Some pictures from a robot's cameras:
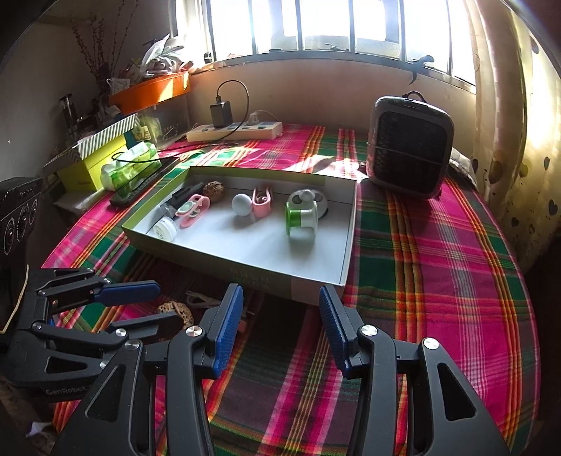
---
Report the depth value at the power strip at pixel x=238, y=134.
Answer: ~45.9 cm
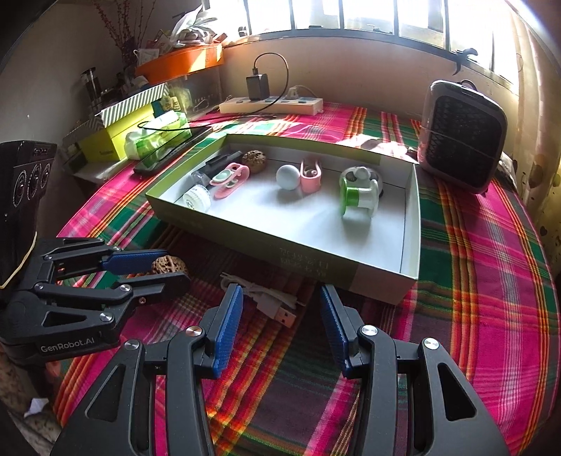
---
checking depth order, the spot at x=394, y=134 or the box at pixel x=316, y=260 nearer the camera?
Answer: the box at pixel x=316, y=260
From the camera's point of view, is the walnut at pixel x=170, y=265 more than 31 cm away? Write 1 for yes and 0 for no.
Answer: 0
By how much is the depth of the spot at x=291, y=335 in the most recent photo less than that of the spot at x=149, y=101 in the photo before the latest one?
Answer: 30.0 cm
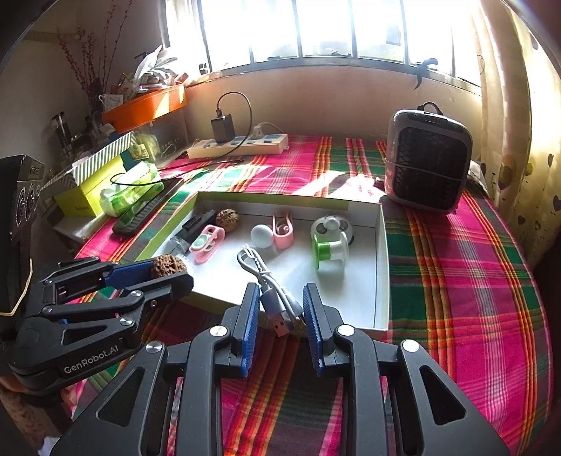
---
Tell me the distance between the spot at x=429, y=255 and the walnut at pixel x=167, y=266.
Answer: ~25.6 cm
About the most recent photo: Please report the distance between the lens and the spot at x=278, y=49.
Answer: ~42.5 cm
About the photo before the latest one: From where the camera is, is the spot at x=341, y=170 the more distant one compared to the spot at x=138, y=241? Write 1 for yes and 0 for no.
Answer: 1
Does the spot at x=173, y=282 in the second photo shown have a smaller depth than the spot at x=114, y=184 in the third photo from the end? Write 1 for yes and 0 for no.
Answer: 1
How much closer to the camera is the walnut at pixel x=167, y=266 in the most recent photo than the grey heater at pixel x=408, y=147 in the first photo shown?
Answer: 7.6 cm
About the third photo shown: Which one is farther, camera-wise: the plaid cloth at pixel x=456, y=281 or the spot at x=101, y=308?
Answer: the plaid cloth at pixel x=456, y=281
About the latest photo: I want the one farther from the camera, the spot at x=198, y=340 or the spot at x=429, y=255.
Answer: the spot at x=429, y=255
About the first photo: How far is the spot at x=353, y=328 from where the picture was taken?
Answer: ~7.8 cm
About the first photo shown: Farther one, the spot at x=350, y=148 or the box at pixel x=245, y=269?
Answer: the spot at x=350, y=148
